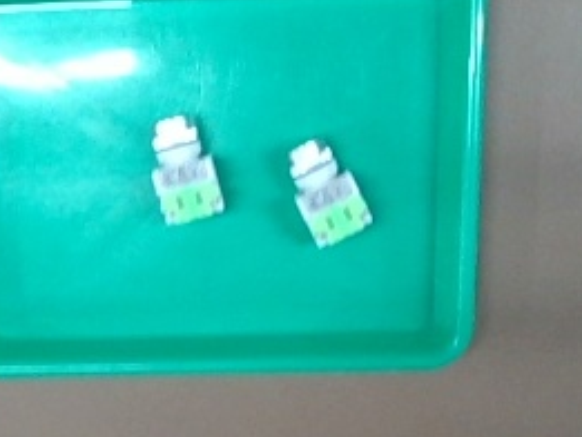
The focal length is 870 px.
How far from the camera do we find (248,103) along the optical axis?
1.820ft

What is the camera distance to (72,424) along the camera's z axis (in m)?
0.577

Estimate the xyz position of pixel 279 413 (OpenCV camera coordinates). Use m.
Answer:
(-0.008, 0.134, 0.583)

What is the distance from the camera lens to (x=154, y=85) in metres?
0.551

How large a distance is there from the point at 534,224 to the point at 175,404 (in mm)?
265

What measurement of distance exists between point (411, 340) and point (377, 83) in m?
0.164

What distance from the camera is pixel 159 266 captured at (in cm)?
56.5

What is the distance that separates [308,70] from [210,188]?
0.316ft

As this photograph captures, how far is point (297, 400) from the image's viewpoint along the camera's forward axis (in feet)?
1.910

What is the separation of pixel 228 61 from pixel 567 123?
21.5 centimetres

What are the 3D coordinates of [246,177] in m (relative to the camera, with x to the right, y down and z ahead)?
(-0.029, -0.025, 0.561)

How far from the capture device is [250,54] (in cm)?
55.1

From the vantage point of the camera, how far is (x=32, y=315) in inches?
22.29

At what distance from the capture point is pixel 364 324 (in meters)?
0.576

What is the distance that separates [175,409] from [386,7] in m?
0.291

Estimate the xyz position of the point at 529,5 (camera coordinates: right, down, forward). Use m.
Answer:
(0.143, -0.126, 0.556)

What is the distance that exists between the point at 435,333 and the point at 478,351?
38 millimetres

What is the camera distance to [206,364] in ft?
1.816
